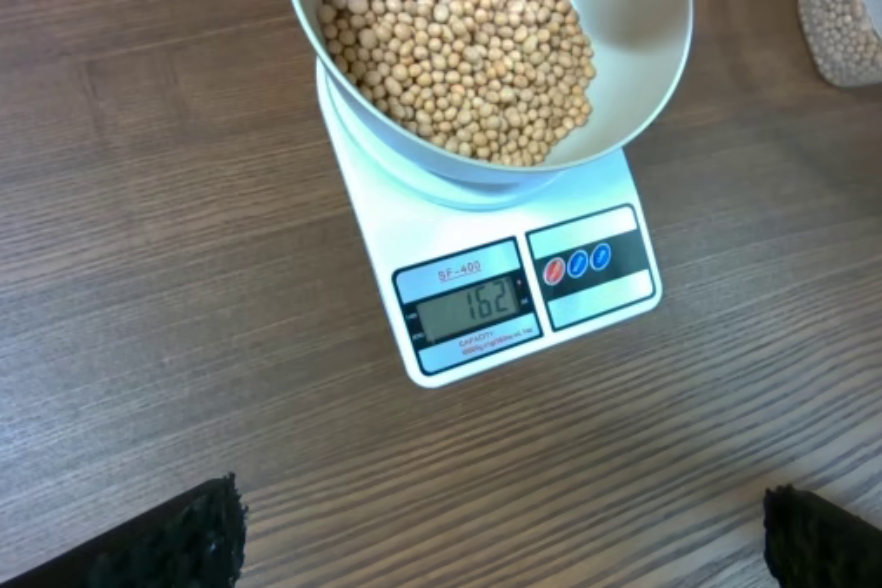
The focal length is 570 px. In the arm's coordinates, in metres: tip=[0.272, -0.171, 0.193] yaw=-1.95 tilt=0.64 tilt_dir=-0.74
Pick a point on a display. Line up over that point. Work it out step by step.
Display: at (479, 305)
Spot straight below the gripper: (414, 431)
Error right in the picture ≈ 0.029 m
Error up in the picture ≈ 0.064 m
Picture right, in the arm's axes = (cos(yaw), sin(yaw)) = (cos(-1.95), sin(-1.95)) = (-0.370, -0.929)
Picture up, in the arm's axes = (-sin(yaw), cos(yaw)) = (0.929, -0.370)
Move = error right × picture right + error up × picture up = 0.029 × (-0.370, -0.929) + 0.064 × (0.929, -0.370) = (0.049, -0.051) m
Goal = tip + move = (0.272, -0.171) + (0.049, -0.051) = (0.321, -0.222) m
Distance to move = √(0.049² + (-0.051)²) = 0.071 m
Lined up already (within 0.02 m)? 0.071 ≥ 0.02, so no
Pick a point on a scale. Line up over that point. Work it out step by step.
Scale: at (514, 263)
Spot straight below the gripper: (414, 431)
Error right in the picture ≈ 0.047 m
Error up in the picture ≈ 0.088 m
Picture right, in the arm's axes = (cos(yaw), sin(yaw)) = (cos(-1.95), sin(-1.95)) = (-0.370, -0.929)
Picture up, in the arm's axes = (-sin(yaw), cos(yaw)) = (0.929, -0.370)
Move = error right × picture right + error up × picture up = 0.047 × (-0.370, -0.929) + 0.088 × (0.929, -0.370) = (0.064, -0.076) m
Goal = tip + move = (0.272, -0.171) + (0.064, -0.076) = (0.336, -0.247) m
Distance to move = √(0.064² + (-0.076)²) = 0.099 m
Lined up already (within 0.02 m)? 0.099 ≥ 0.02, so no
